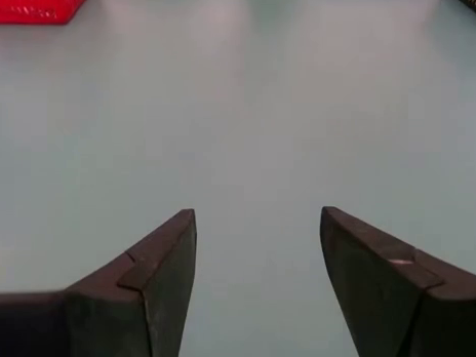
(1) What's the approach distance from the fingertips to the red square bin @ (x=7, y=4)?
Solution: 29.7 centimetres from the fingertips.
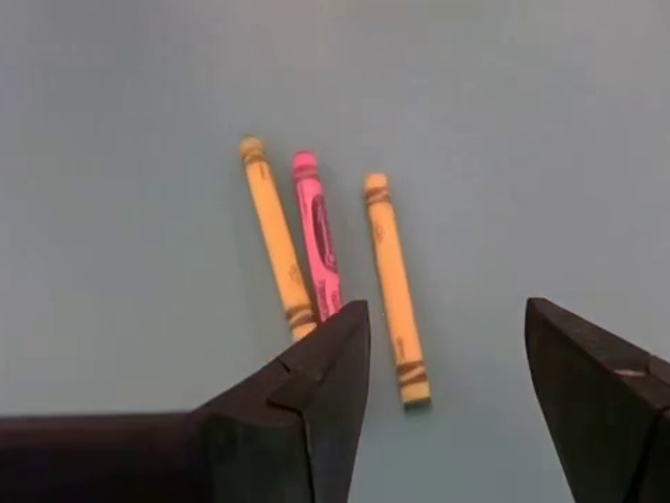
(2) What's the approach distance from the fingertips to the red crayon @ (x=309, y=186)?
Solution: 5.6 centimetres from the fingertips.
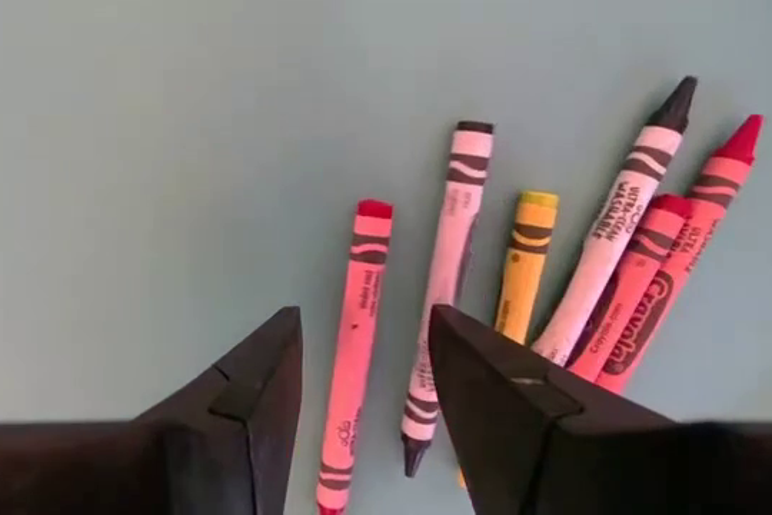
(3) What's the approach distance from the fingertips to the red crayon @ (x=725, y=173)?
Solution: 1.6 centimetres from the fingertips.
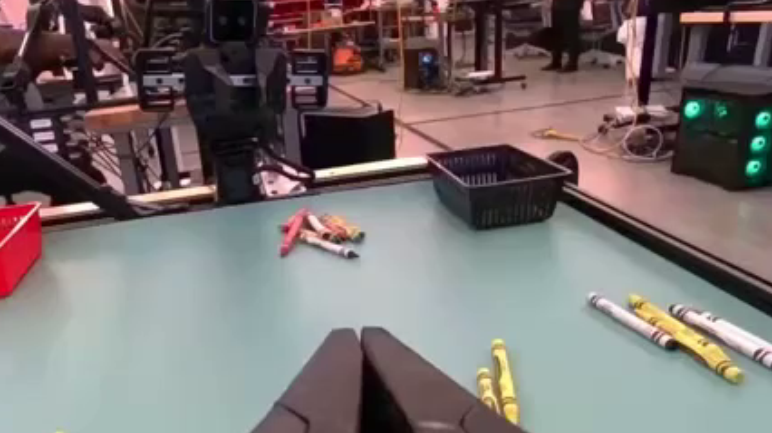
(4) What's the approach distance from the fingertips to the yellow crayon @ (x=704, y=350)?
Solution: 23.8 centimetres from the fingertips.
